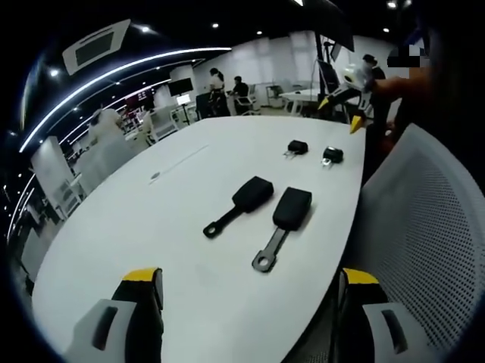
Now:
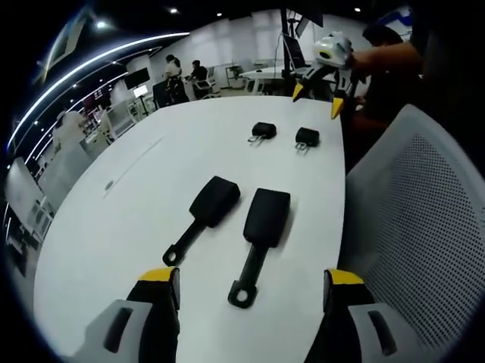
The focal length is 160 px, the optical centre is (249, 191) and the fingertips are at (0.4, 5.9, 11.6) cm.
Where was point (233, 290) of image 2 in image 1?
[258, 257]
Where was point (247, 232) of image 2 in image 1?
[275, 216]
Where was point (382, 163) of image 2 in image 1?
[388, 175]
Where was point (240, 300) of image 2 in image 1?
[261, 265]
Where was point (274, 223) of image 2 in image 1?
[297, 212]
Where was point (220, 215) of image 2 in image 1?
[256, 205]
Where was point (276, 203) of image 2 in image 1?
[301, 198]
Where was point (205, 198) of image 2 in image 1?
[246, 190]
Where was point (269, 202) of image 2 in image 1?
[295, 197]
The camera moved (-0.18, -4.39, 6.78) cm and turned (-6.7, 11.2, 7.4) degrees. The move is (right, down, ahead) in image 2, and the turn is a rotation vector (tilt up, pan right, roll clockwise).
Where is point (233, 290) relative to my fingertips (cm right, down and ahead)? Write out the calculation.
In image 1: (258, 257)
Lens distortion: too large to triangulate
Depth by eye ~ 16.0 cm
Right of the camera ~ -1.8 cm
Down from the camera ~ 11.4 cm
From the fingertips = (right, down, depth) - fingertips = (-1.8, 11.4, 16.0) - (0.4, 5.9, 11.6) = (-2.2, 5.5, 4.4) cm
Between the fingers? no
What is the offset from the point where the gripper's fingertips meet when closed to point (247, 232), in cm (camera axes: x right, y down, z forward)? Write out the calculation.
In image 1: (275, 216)
Lens distortion: small
With the camera's turn undone = (275, 216) rotated by (6.7, -11.2, -7.4) degrees = (245, 195)
Parallax in y = 195 - 232 = -37 px
Pixels from centre = 195 - 191 = 4 px
Depth = (focal length * move down - pixels from centre * move ahead) / parallax = (160 * (-4.39) - 4 * 6.78) / (-37) = (-702.4 - 27.12) / (-37) = -729.52 / (-37) = 19.7 cm
Right of the camera ~ -0.2 cm
Down from the camera ~ 5.2 cm
From the fingertips = (right, down, depth) - fingertips = (-0.2, 5.2, 19.7) - (0.4, 5.9, 11.6) = (-0.6, -0.7, 8.1) cm
Between the fingers? no
